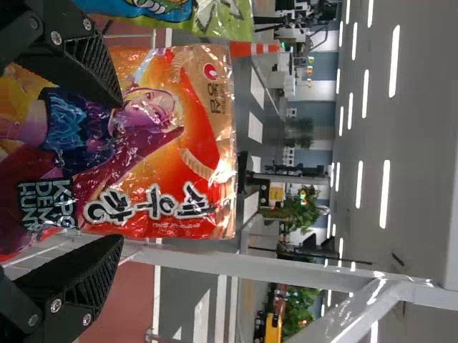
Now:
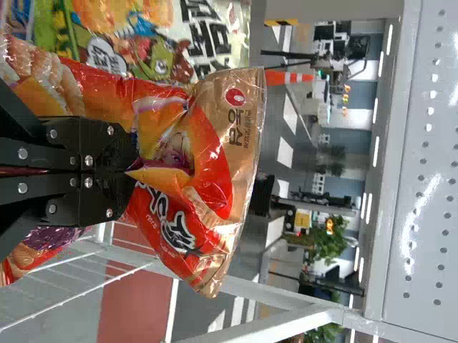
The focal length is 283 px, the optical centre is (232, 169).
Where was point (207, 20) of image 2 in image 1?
out of view
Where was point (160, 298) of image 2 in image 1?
[143, 287]
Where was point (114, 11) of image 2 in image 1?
out of view
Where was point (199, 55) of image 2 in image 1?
out of view
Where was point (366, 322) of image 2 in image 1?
[444, 293]
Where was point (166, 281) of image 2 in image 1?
[147, 269]
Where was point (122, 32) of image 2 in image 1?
out of view
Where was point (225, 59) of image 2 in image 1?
out of view
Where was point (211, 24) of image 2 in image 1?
out of view
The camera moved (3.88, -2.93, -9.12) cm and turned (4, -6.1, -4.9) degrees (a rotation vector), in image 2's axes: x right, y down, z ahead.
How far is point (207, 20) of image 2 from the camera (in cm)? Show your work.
Match in image 1: out of view, so can't triangulate
Estimated depth ≈ 31.6 cm
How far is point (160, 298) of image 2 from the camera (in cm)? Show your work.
Match in image 1: (143, 287)
Lens distortion: small
With the camera's turn undone = (143, 287) rotated by (-4, 6.1, 4.9) degrees = (162, 300)
Parallax in x = 162 - 160 = 2 px, too small to triangulate
Estimated depth ≈ 237.4 cm
